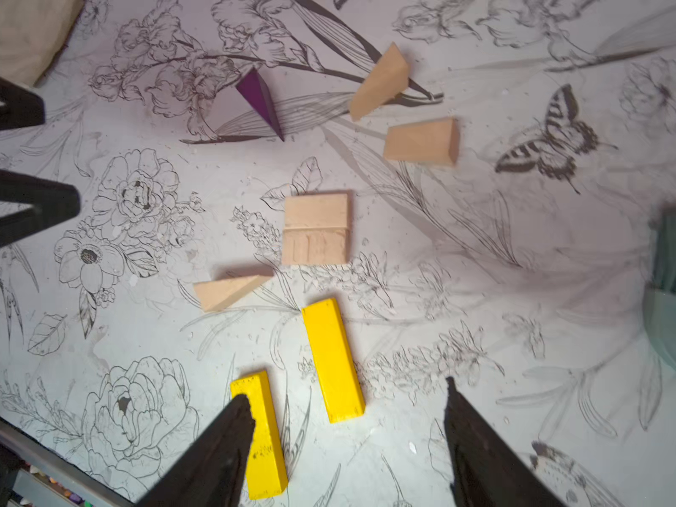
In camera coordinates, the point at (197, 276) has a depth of 29.4 cm.
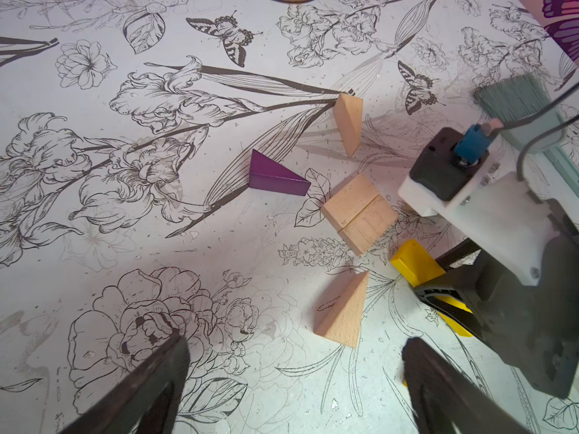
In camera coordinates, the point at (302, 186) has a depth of 23.7 cm.
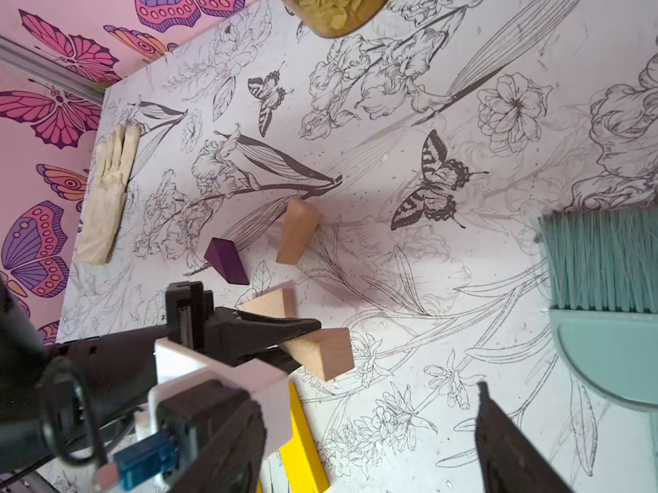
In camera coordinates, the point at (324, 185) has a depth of 35.4 cm.
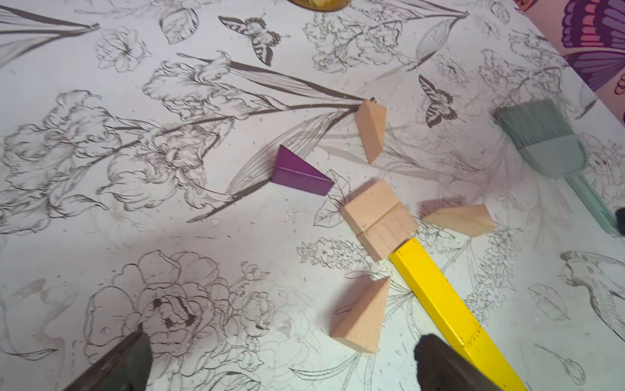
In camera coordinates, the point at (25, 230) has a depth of 19.3 cm.
